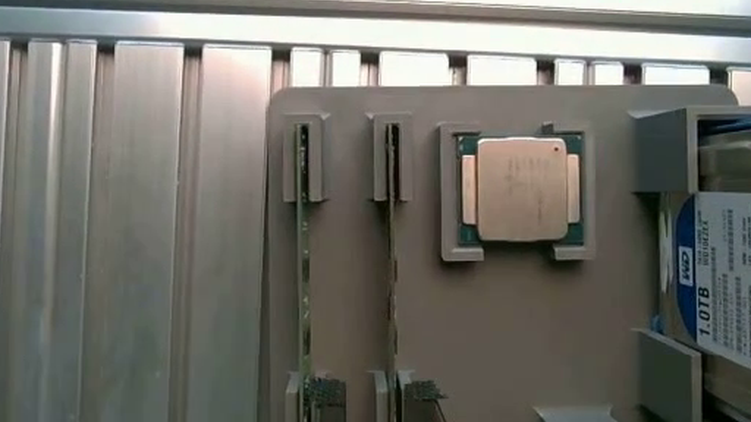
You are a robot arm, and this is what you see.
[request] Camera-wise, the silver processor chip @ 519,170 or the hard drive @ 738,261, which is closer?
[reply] the hard drive
